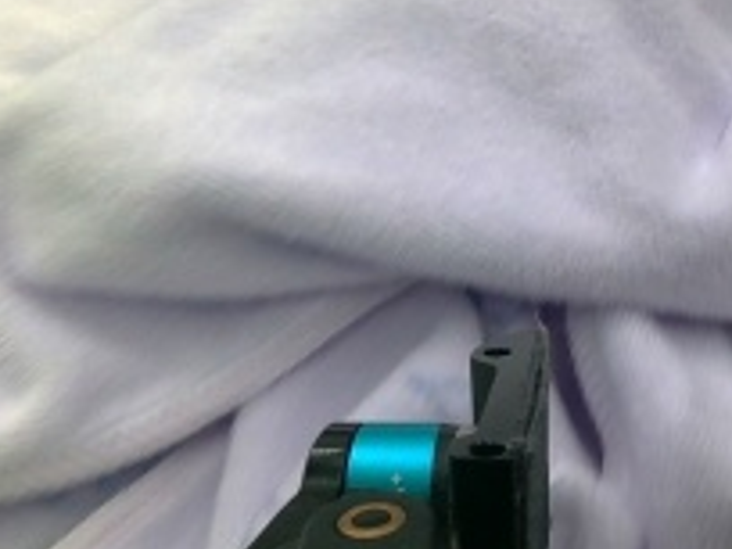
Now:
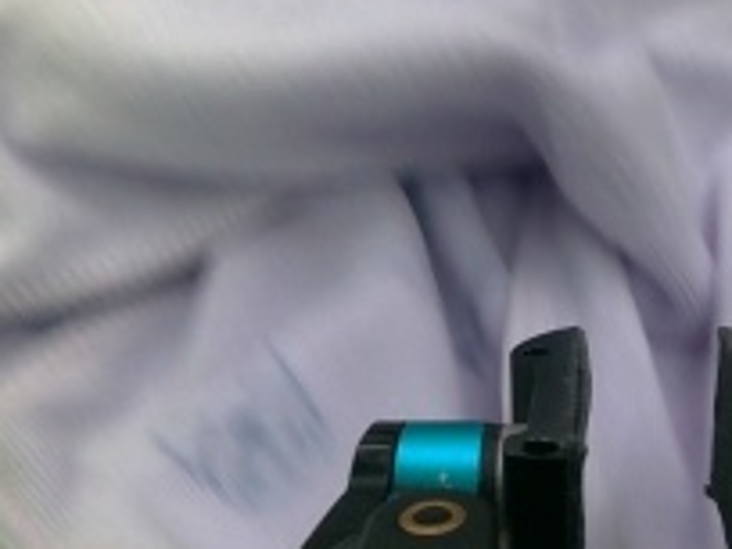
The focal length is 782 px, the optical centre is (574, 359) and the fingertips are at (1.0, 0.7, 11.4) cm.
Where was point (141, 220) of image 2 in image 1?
[176, 358]
